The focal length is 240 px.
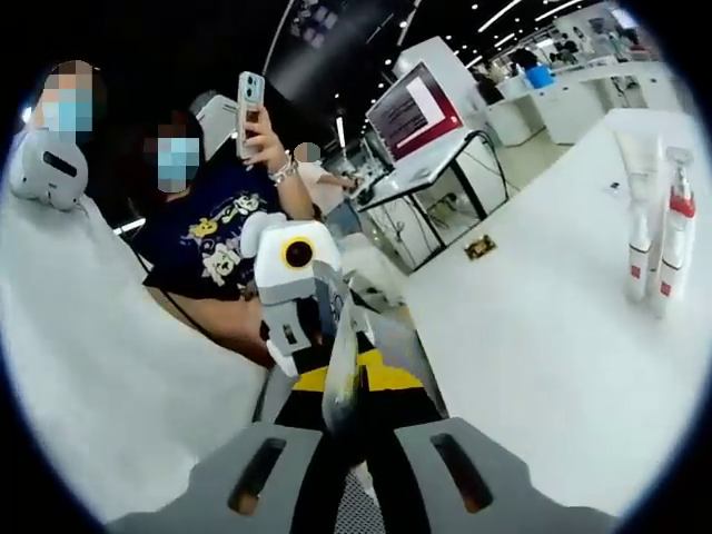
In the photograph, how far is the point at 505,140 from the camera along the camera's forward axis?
2.797 meters

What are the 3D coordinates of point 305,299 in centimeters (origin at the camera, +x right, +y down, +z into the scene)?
(-4.5, 3.2, 19.9)

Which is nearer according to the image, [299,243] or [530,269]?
[299,243]

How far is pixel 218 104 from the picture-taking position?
5.476ft

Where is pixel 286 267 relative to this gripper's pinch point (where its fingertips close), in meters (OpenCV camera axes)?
(-0.067, -0.051, 0.051)

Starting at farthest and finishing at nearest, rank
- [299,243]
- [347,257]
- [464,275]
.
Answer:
[347,257]
[464,275]
[299,243]

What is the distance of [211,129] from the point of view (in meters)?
1.952

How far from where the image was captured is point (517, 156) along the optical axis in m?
2.421

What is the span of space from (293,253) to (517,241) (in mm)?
395

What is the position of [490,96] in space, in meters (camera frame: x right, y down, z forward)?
(1.987, -2.500, 2.455)

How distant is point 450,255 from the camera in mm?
496

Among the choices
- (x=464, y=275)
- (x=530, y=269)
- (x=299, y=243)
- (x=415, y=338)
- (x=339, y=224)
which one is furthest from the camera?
(x=339, y=224)

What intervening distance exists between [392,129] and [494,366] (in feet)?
2.459

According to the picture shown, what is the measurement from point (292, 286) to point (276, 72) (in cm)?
90.3

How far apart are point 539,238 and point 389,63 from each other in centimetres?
528.0

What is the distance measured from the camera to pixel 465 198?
1843 millimetres

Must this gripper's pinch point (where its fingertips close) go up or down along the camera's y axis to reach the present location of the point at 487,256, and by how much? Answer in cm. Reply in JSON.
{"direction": "up", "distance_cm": 6.7}

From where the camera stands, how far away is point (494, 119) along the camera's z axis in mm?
2672

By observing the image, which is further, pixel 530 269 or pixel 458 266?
pixel 458 266

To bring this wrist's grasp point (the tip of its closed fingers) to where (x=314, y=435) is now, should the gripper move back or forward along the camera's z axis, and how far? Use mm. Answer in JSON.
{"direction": "back", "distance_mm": 75}

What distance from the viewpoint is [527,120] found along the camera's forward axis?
239.1 cm

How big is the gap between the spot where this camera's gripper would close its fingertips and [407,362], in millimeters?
218

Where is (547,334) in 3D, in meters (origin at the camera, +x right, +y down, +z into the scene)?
(0.227, 0.086, 0.203)

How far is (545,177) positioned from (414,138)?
0.413 metres

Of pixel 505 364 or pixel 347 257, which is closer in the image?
pixel 505 364

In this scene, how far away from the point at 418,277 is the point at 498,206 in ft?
6.292

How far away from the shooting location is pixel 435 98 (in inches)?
19.59
